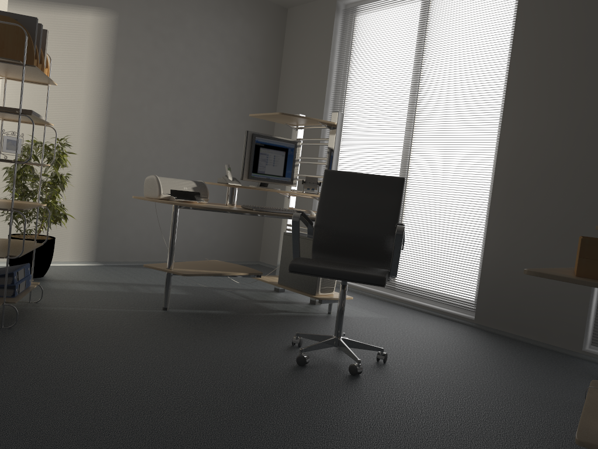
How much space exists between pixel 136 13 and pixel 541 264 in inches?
162

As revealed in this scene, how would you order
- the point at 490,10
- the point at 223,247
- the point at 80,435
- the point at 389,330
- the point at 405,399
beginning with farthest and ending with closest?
the point at 223,247 → the point at 490,10 → the point at 389,330 → the point at 405,399 → the point at 80,435

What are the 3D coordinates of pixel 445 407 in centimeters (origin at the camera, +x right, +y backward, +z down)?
(66, -233, 82)

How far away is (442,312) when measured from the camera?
14.1ft

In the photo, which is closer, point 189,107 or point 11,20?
point 11,20

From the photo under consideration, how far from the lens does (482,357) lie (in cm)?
323

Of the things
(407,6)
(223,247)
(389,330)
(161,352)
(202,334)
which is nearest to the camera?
(161,352)

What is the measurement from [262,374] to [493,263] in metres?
2.30

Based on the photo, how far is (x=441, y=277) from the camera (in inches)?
179

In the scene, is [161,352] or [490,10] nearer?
[161,352]

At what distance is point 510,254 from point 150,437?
9.97 feet

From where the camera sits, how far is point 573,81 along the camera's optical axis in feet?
11.9

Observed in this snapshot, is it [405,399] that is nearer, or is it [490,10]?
[405,399]

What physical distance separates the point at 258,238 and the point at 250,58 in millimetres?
2039

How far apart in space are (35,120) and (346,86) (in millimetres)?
3339

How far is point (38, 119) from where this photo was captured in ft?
9.47

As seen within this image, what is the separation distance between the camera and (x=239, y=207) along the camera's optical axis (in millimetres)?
3679

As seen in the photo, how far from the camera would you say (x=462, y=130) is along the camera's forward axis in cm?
433

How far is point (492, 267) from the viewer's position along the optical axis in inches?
158

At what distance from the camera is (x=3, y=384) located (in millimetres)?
2035

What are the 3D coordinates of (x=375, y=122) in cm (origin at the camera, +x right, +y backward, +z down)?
(76, -519, -102)

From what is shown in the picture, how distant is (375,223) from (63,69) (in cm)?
318

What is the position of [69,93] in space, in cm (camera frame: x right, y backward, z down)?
(-201, -453, -115)
